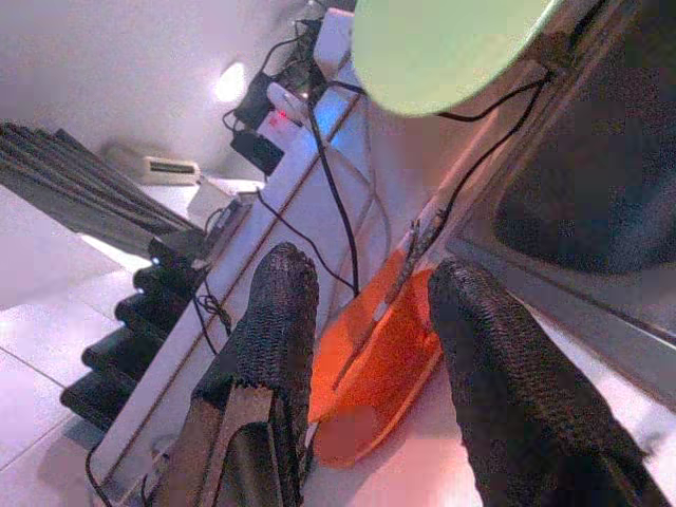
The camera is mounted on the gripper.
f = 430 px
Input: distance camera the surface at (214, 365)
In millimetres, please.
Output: 67 millimetres
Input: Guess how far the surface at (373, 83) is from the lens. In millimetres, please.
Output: 339 millimetres
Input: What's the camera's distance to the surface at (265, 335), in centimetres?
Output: 7.0 centimetres
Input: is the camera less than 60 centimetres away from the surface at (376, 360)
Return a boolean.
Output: True
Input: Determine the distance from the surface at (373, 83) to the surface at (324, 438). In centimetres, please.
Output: 32.4 centimetres
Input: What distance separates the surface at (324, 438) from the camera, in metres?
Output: 0.410 metres
